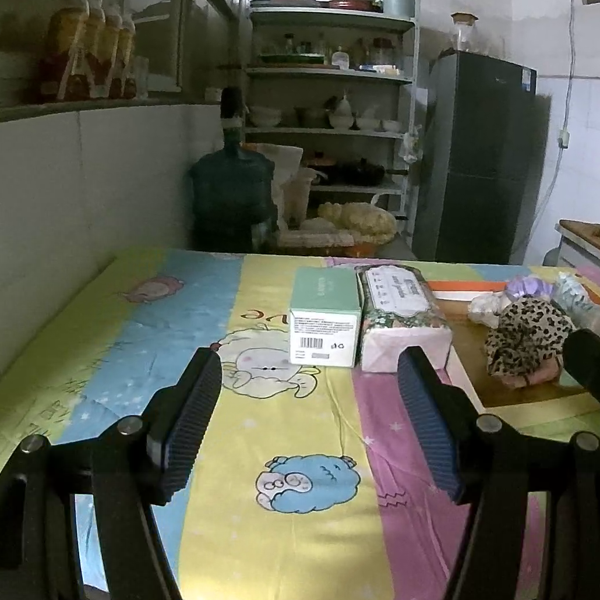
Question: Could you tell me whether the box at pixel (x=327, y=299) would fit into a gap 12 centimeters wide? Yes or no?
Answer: Yes.

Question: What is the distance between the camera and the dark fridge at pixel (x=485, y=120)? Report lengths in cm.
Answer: 176.4 centimeters.

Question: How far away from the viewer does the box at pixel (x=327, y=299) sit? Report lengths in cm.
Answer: 33.0 centimeters.

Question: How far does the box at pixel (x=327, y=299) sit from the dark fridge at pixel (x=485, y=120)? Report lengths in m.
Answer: 1.923 meters.

